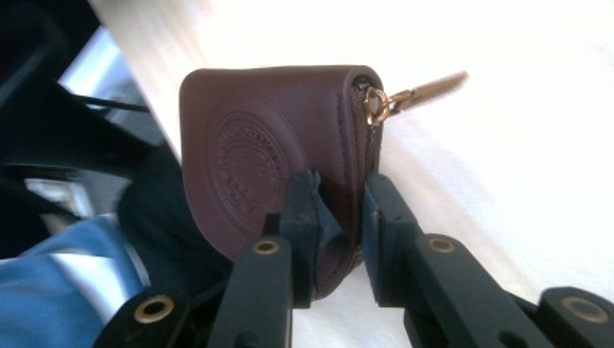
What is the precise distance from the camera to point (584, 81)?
5.21 inches

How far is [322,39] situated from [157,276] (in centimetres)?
24.2

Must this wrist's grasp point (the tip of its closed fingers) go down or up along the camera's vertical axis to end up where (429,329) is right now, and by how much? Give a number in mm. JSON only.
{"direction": "down", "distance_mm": 26}

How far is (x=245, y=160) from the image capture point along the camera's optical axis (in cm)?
13.6

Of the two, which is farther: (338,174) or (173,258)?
(173,258)

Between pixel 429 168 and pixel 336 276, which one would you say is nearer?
pixel 336 276

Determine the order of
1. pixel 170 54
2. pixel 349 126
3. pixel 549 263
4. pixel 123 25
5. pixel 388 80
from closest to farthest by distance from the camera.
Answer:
pixel 349 126, pixel 549 263, pixel 388 80, pixel 170 54, pixel 123 25

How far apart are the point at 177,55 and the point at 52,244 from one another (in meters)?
0.217

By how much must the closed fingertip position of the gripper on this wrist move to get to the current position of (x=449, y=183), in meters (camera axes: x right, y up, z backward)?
(0.059, 0.002, -0.037)

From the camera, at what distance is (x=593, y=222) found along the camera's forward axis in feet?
0.416

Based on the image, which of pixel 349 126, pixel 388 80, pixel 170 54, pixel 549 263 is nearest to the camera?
pixel 349 126

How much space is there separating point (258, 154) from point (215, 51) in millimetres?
133

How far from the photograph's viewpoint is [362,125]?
99 millimetres

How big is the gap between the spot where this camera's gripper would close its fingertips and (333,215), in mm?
11

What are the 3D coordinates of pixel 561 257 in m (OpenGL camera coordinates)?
(0.106, -0.035, -0.130)

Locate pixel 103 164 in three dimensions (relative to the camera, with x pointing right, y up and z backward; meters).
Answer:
(-0.265, 0.012, -0.408)

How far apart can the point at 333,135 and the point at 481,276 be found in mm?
54

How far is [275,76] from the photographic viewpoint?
11.1 cm

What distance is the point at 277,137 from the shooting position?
0.378 ft

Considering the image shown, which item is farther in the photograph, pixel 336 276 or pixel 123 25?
pixel 123 25

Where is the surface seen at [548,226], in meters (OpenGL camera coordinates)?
(0.102, -0.022, -0.132)

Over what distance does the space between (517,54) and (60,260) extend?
362 millimetres

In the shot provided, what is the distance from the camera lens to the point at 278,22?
0.203m

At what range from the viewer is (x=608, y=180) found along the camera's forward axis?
0.414 feet

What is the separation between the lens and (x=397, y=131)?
0.535 feet

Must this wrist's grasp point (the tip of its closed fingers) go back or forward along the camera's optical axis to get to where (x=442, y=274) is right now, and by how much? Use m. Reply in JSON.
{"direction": "back", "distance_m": 0.052}
